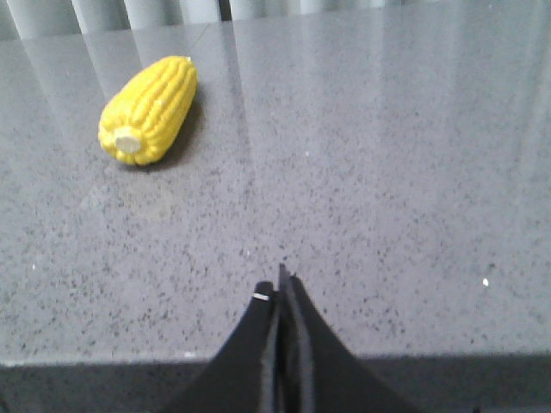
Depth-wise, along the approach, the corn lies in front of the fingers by 18.6 centimetres.
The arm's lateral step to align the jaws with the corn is 9.1 centimetres left.
